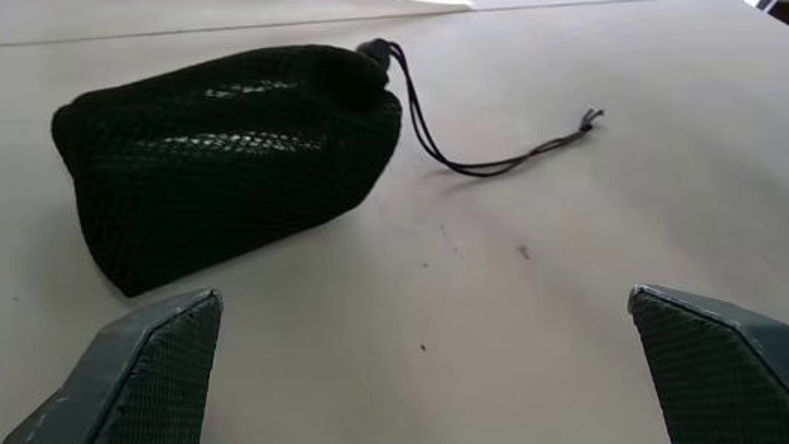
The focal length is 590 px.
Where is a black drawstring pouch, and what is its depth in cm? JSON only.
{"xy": [204, 162], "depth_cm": 19.6}
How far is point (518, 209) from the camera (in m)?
0.280
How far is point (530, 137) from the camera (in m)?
0.329
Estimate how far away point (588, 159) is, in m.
0.329
